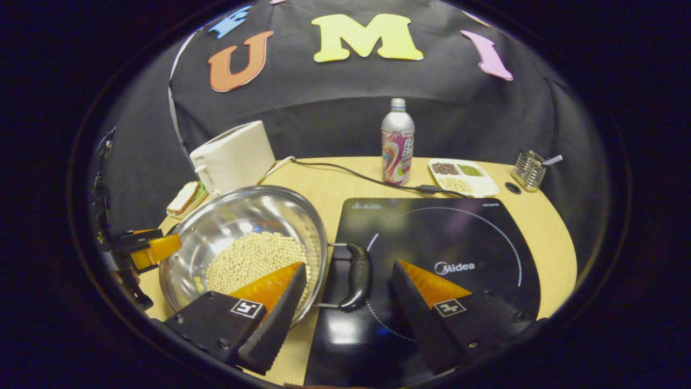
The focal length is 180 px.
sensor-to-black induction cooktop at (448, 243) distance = 17.9 cm
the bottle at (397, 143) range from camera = 30.2 cm
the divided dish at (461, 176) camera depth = 34.6 cm
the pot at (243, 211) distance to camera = 25.5 cm
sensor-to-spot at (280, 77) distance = 41.2 cm
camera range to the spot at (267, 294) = 8.8 cm
